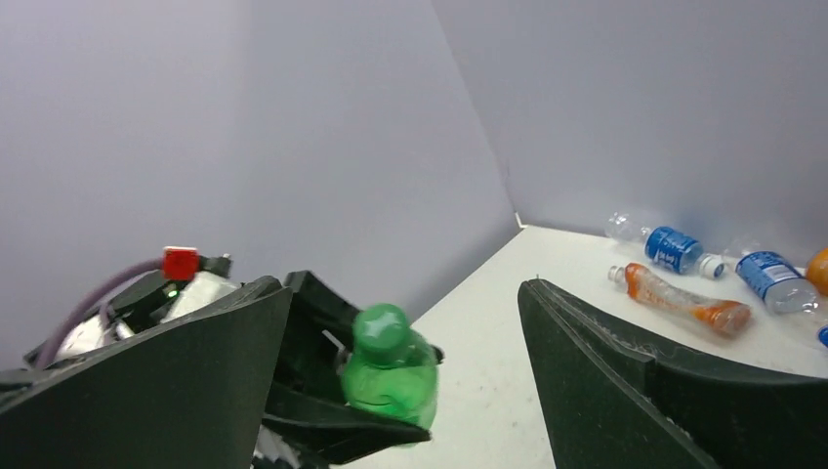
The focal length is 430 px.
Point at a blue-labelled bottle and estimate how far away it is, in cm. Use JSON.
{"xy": [674, 251], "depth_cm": 71.1}
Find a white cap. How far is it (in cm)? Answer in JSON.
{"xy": [711, 263], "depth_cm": 69.1}
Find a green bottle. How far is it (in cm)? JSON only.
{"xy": [389, 375], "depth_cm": 24.3}
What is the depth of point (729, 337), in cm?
58.1
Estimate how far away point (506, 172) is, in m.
1.043
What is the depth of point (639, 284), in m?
0.683
